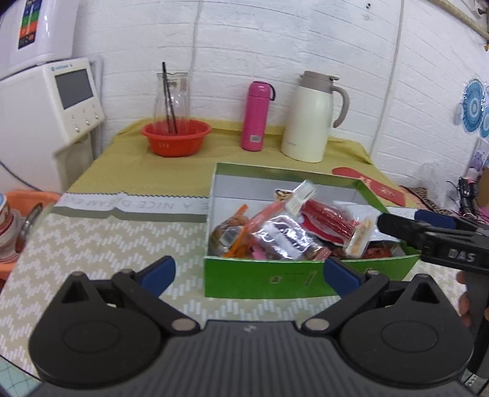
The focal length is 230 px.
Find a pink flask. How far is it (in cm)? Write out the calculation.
Location: (255, 116)
Endpoints: (244, 113), (267, 118)
Apparent size = √((267 - 244)² + (118 - 113)²) = 24 px
True size ≈ 6.5 cm
Depth = focal length × true size / apparent size = 230 × 6.5 / 24 = 62.3 cm
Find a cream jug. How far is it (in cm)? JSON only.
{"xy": [310, 118], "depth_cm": 57.7}
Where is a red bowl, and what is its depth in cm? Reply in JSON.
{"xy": [176, 137], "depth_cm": 48.3}
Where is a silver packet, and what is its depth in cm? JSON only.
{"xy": [284, 235], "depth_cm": 25.7}
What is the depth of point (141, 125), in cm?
61.4
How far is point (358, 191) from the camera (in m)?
0.413
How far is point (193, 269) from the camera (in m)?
0.270
